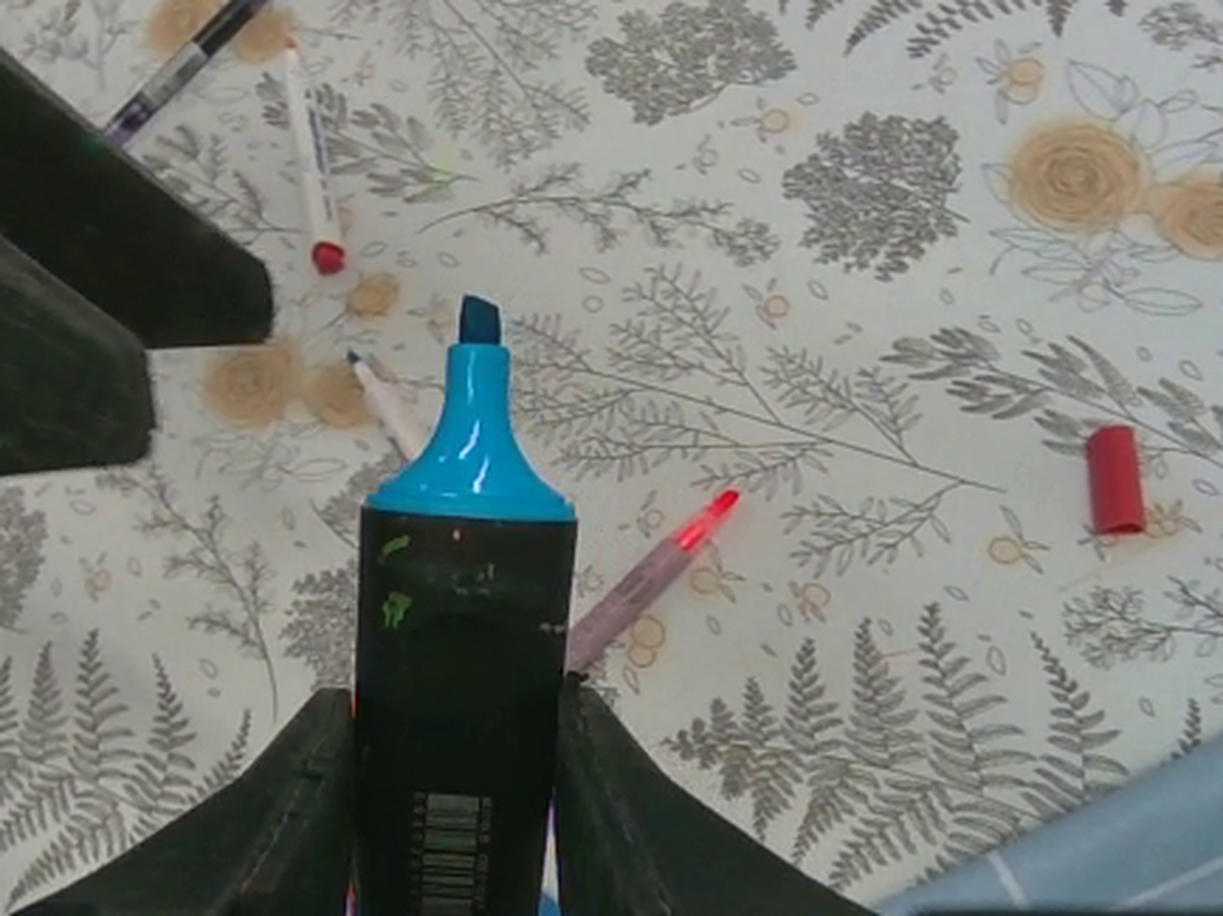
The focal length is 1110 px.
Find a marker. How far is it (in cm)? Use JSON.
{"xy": [463, 534], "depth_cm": 13.4}
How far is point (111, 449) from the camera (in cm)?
10.7
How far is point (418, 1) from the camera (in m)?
0.445
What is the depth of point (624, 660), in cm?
34.9
